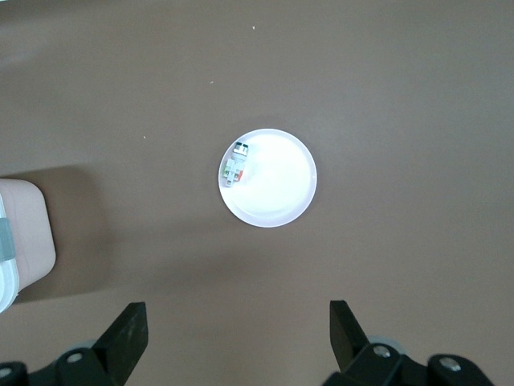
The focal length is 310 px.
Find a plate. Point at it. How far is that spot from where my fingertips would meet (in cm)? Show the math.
Where the fingertips would meet: pixel (238, 307), depth ≈ 16.4 cm
Plate: pixel (274, 192), depth ≈ 60.0 cm
Ahead = object depth - fingertip depth = 60.0 - 16.4 = 43.6 cm
Right of the fingertips ≈ 4.0 cm
Down from the fingertips ≈ -6.3 cm
Distance = √(ahead² + right² + down²) = √(43.6² + 4.0² + (-6.3)²) = 44.2 cm
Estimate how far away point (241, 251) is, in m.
0.613
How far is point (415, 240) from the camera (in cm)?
60.3
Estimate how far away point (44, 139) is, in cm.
60.7
